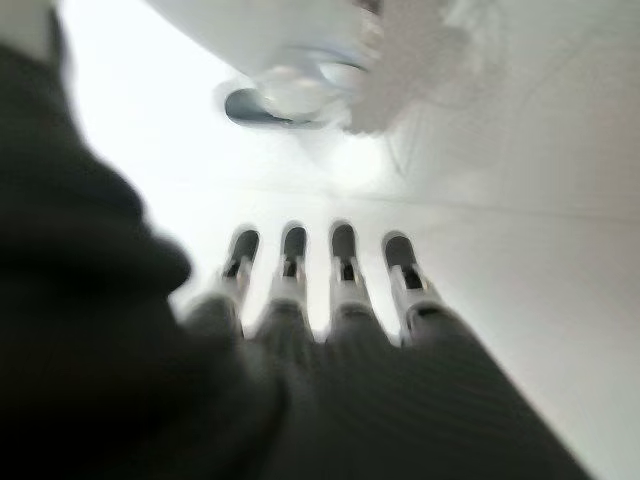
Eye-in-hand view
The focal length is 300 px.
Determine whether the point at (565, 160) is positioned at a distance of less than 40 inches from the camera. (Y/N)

Y.

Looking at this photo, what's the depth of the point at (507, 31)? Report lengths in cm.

42.0 centimeters.

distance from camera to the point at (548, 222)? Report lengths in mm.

480 millimeters.

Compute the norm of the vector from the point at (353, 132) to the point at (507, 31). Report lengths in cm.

25.1 centimeters.

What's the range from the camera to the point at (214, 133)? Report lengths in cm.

56.7 centimeters.

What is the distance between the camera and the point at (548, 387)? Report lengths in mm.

554 millimeters.

